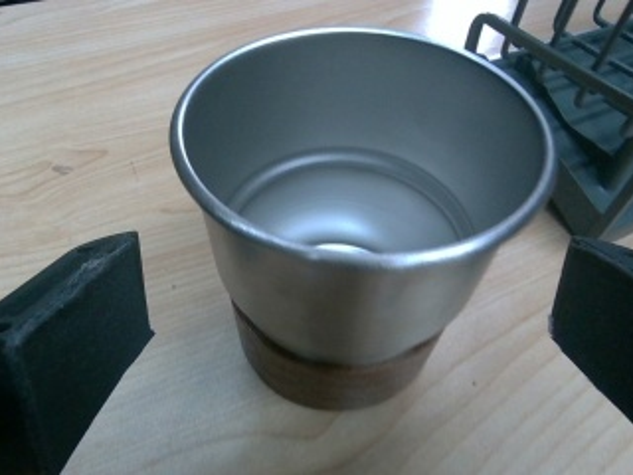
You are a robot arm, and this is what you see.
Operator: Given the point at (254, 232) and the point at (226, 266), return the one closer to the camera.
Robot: It looks like the point at (254, 232) is nearer.
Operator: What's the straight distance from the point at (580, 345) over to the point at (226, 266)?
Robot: Best guess: 0.071 meters.
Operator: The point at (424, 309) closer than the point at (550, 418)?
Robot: yes
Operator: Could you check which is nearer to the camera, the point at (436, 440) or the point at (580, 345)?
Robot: The point at (580, 345) is closer to the camera.
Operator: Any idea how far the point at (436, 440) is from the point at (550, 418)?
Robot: They're about 0.038 meters apart.
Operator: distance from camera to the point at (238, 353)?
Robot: Looks like 0.145 meters.
